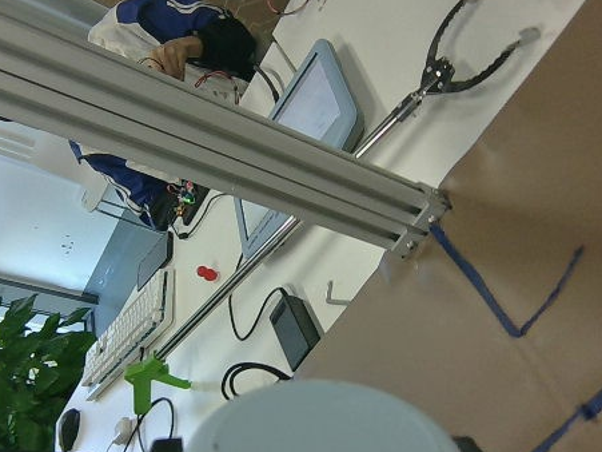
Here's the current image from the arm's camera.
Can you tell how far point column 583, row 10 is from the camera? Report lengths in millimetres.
Approx. 506 mm
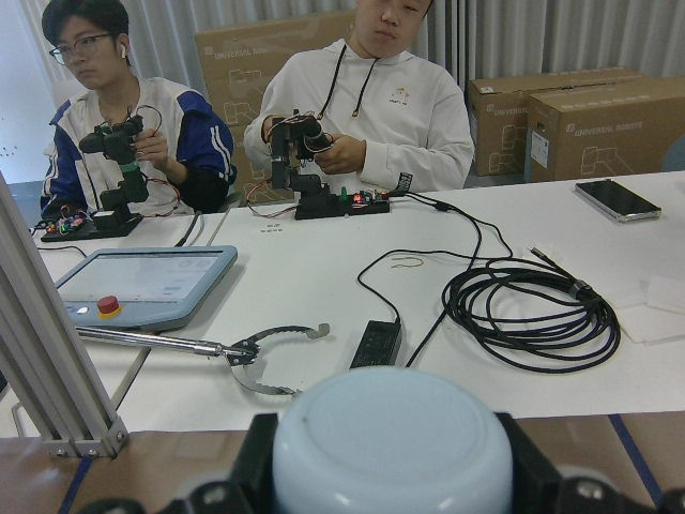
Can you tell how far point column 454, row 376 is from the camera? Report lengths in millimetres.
Approx. 606 mm
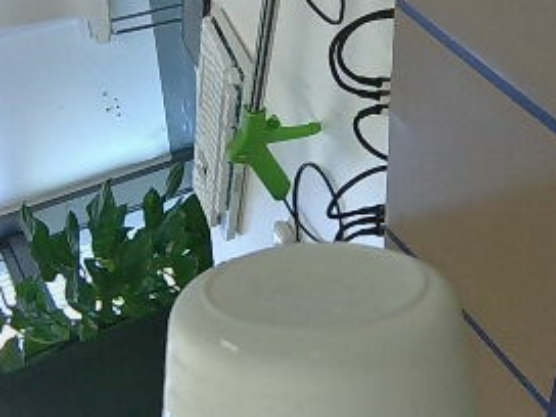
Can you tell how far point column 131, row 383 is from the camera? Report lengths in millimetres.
Approx. 1087 mm
